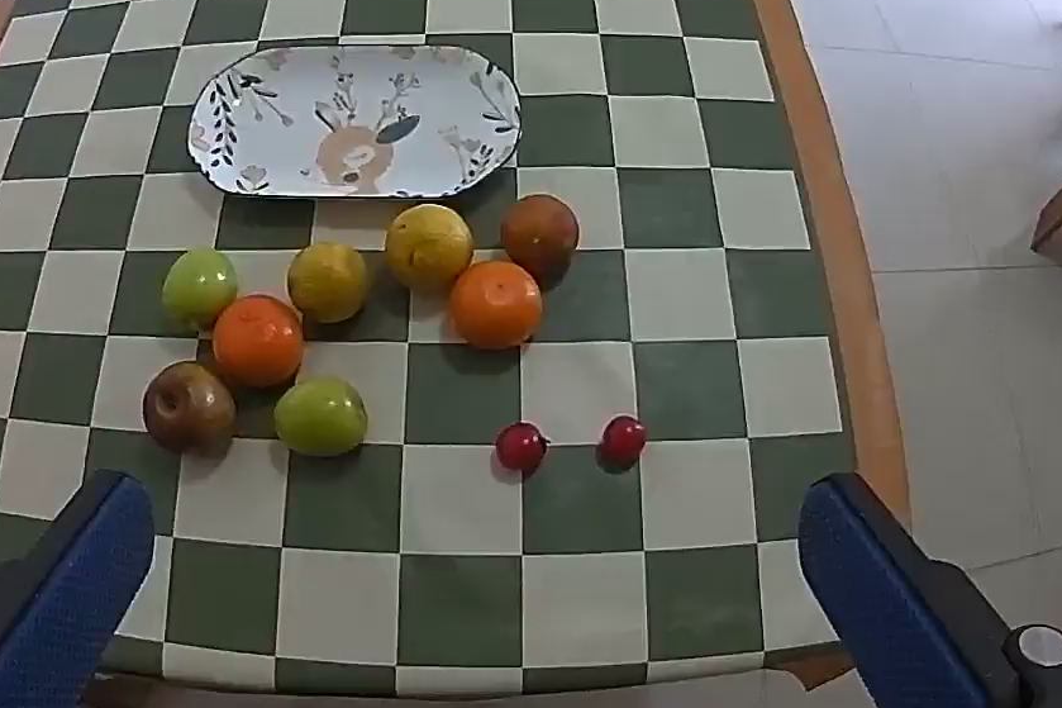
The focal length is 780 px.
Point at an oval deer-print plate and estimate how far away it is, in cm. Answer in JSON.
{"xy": [293, 122], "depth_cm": 63.5}
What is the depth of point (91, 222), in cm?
60.3
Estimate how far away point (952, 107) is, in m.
1.550
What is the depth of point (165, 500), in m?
0.493
